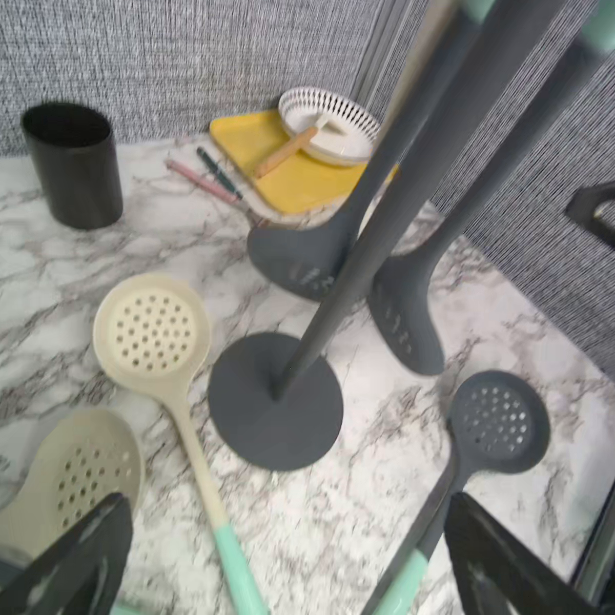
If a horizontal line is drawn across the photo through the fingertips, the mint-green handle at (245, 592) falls below it.
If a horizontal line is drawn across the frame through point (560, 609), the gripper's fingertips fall above it.
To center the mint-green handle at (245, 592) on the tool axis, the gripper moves 2.7cm left and 19.6cm down.
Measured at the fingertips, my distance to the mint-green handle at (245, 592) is 21.2cm.
